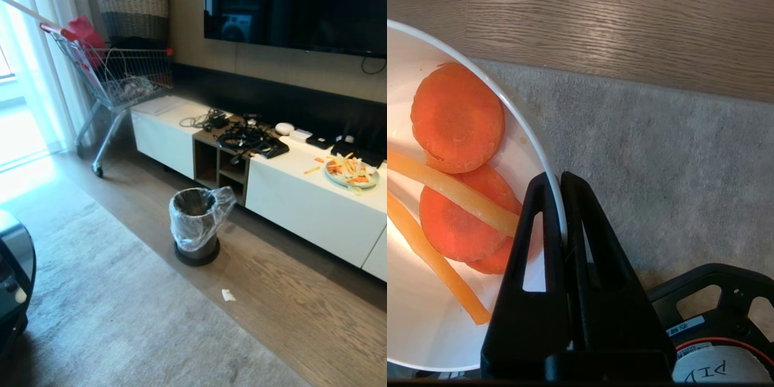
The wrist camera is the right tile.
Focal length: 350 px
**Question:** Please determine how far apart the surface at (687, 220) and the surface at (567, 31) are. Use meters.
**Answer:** Around 0.474 m.

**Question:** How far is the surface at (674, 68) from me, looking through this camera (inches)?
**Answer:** About 28.8 in from the camera.

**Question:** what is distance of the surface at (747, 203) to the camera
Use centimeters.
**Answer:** Close to 78.9 cm.

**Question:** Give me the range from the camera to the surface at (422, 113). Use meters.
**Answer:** Maybe 0.120 m.

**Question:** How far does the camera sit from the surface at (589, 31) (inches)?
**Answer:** 28.1 in, roughly.

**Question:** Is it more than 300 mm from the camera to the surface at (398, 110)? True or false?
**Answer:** False.

